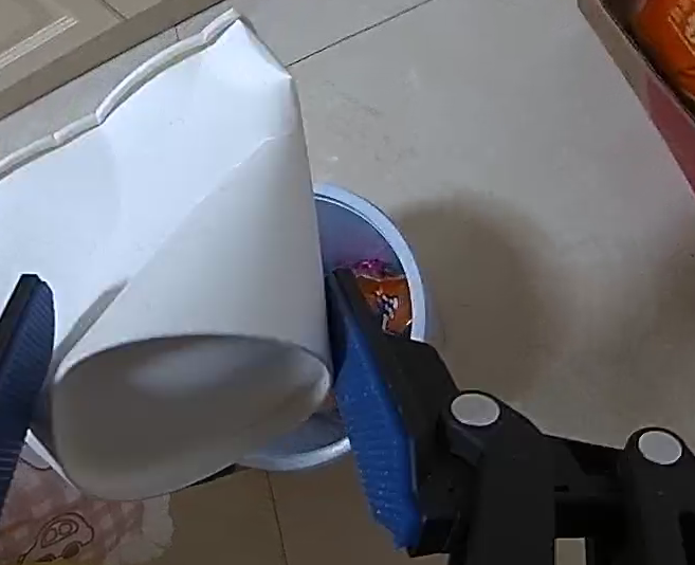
What's the distance from my viewpoint to the crushed white paper cup near <172, 233> (mm)? Roughly is fine.
~112 mm
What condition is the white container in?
It is crushed and bent out of shape.
What is the distance between the camera and the spot at pixel <350, 388> (mm)? Roughly is fine.
~106 mm
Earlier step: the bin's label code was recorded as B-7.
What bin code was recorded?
The recorded bin code was B-7.
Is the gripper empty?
No, the gripper isn't empty.
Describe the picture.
A black gripper with blue pads holds a crushed white paper container above a light blue round bin with colorful wrappers in it, on a tiled floor.
